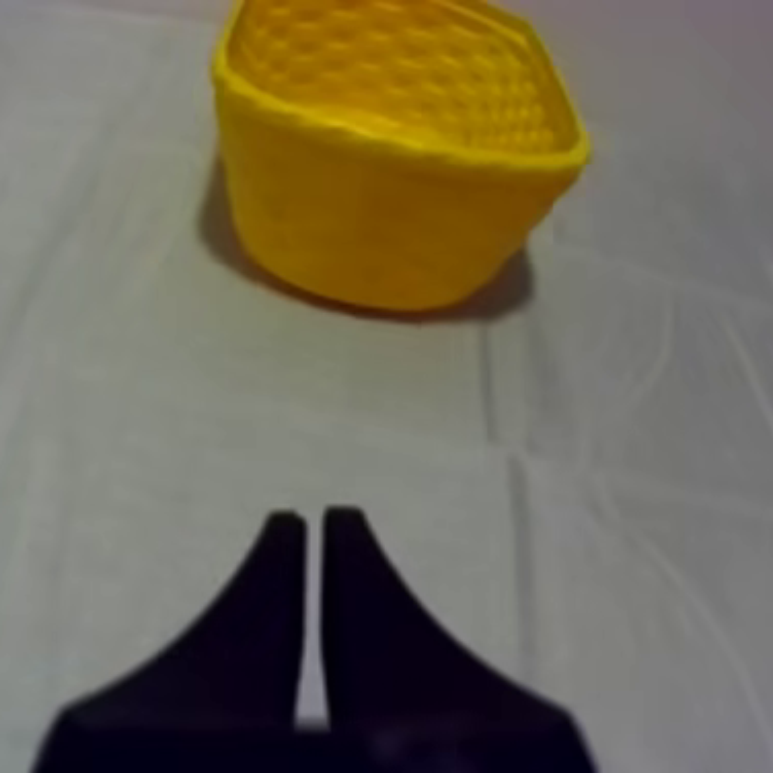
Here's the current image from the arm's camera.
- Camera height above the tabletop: 26.2 cm
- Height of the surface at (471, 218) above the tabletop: 7.4 cm
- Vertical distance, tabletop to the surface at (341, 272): 2.5 cm
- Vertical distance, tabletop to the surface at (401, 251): 4.7 cm
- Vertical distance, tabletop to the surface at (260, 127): 9.6 cm
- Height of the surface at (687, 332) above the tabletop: 0.0 cm
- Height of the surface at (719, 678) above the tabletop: 0.0 cm
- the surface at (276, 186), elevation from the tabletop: 6.6 cm
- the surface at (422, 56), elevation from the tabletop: 6.1 cm
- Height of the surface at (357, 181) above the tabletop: 8.4 cm
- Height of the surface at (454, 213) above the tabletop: 7.6 cm
